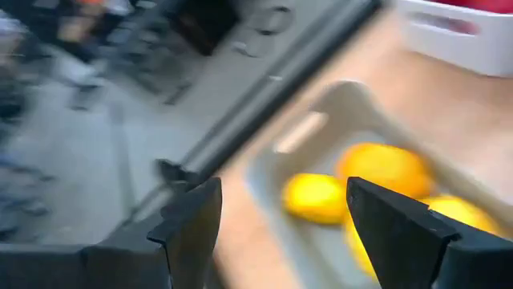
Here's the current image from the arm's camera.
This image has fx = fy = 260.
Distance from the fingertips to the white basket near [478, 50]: 25 centimeters.
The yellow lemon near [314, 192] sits 25 centimeters from the camera.
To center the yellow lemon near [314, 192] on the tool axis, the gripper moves 4 centimeters right and 7 centimeters down.
